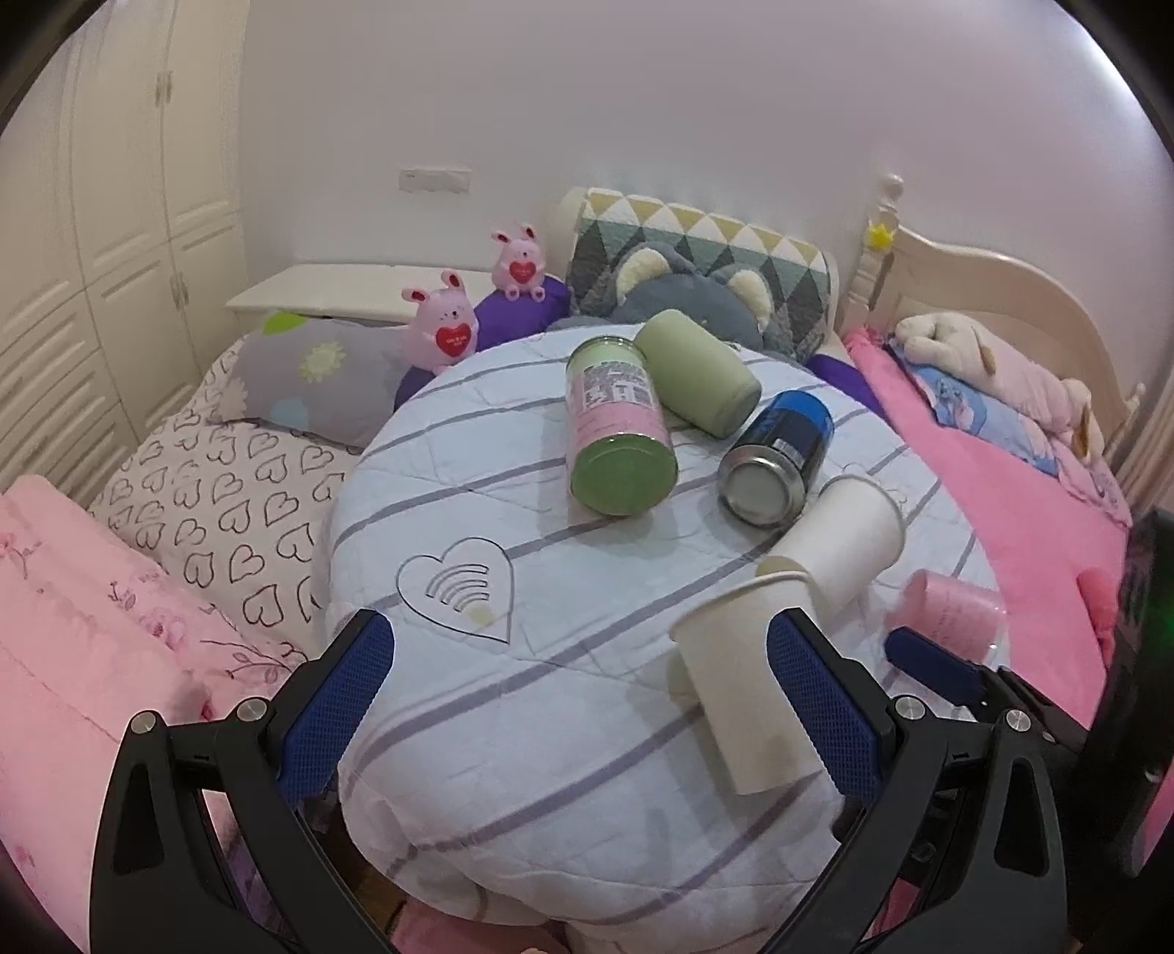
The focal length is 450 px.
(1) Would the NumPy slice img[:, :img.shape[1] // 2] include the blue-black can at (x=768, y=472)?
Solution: No
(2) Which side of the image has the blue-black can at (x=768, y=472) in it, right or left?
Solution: Right
